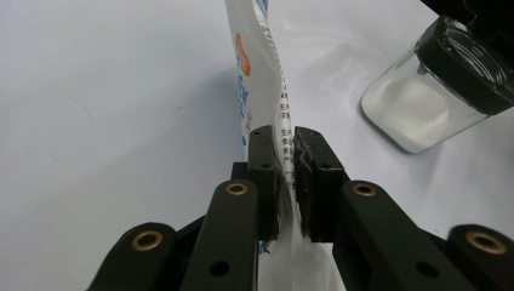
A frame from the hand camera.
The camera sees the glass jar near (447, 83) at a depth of 17.8 cm.
